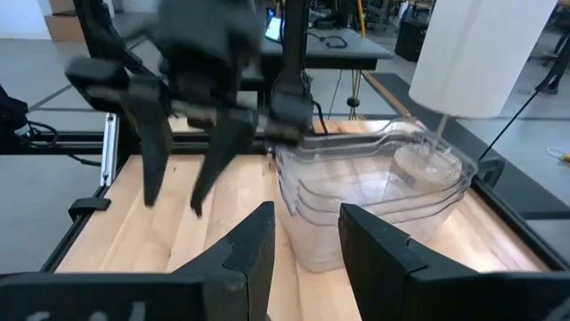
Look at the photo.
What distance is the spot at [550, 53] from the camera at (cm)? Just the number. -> 444.2
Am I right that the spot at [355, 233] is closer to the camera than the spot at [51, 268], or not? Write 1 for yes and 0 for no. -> 1
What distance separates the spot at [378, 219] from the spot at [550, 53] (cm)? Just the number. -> 624.8
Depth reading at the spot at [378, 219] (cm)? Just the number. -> 8.9
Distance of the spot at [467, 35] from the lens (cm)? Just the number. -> 42.4
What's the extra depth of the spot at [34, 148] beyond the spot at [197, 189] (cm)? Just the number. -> 39.5
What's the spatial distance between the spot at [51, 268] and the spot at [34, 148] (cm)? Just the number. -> 34.8
